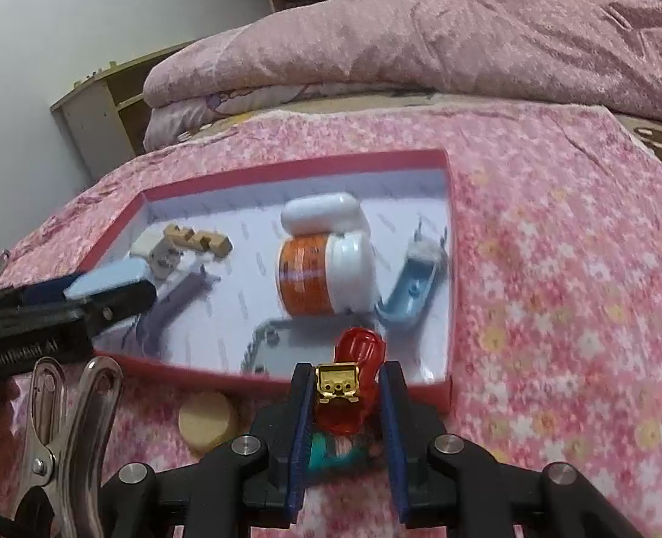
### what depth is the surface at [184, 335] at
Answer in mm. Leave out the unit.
215

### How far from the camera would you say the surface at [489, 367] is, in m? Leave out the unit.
0.154

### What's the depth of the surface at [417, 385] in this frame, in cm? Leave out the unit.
12.6

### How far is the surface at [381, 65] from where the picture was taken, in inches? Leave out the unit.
22.9

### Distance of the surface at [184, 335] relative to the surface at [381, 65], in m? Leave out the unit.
0.570

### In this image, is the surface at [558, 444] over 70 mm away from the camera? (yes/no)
Yes

